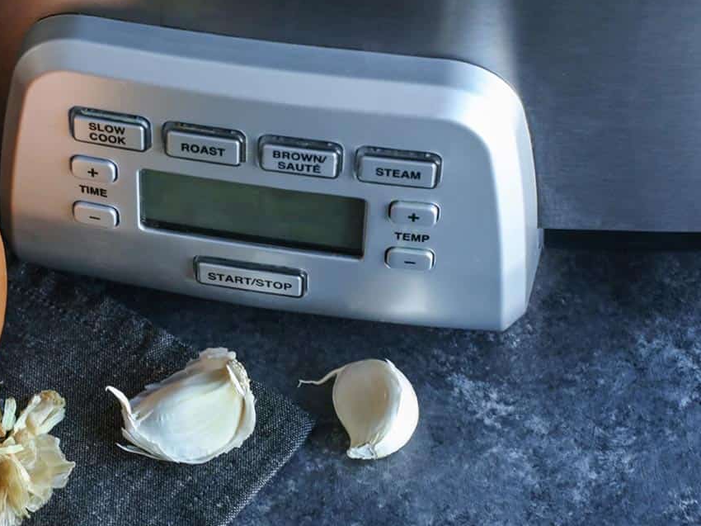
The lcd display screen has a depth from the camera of 50.6 centimetres.
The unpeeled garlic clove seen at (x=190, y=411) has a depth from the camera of 50.2 centimetres.
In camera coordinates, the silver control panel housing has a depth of 47.5 centimetres.
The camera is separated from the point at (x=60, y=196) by 51.9 centimetres.
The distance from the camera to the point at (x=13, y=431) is 50.9 centimetres.
